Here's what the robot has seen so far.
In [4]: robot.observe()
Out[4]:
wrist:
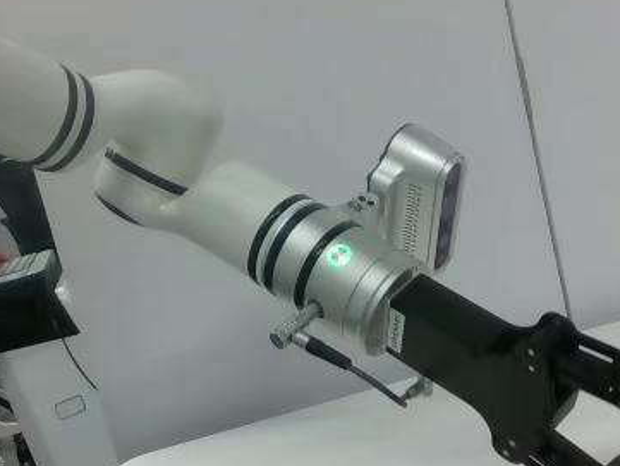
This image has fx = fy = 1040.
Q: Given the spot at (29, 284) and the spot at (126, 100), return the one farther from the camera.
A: the spot at (29, 284)
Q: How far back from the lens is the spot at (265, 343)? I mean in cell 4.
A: ~86.0 cm
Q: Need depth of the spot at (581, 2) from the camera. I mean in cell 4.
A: ~86.2 cm
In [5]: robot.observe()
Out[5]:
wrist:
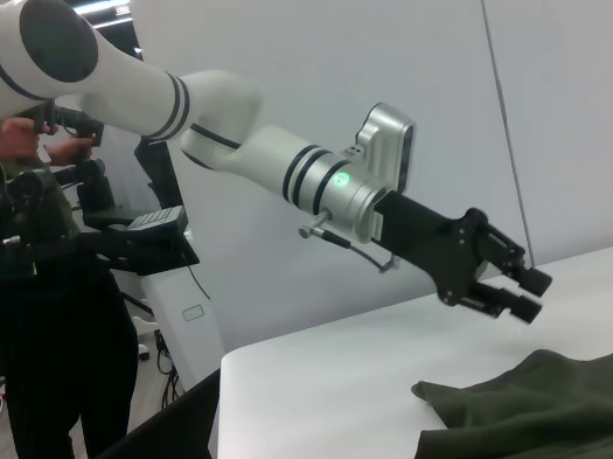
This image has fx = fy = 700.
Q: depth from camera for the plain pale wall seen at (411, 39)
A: ~82.2 cm
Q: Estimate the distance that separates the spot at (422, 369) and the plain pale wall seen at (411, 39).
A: ~39.3 cm
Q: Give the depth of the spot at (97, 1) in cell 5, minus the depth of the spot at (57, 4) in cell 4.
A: 489.5 cm
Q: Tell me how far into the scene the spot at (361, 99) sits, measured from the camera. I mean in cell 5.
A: ~83.0 cm
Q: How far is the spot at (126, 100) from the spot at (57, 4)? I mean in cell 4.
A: ~22.7 cm
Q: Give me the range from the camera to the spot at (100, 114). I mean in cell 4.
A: ~59.8 cm
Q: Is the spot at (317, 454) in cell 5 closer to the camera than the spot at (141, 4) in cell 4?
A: yep
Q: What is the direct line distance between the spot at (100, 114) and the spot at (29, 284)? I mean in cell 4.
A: ~124.6 cm
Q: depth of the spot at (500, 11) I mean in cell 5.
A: ~82.5 cm
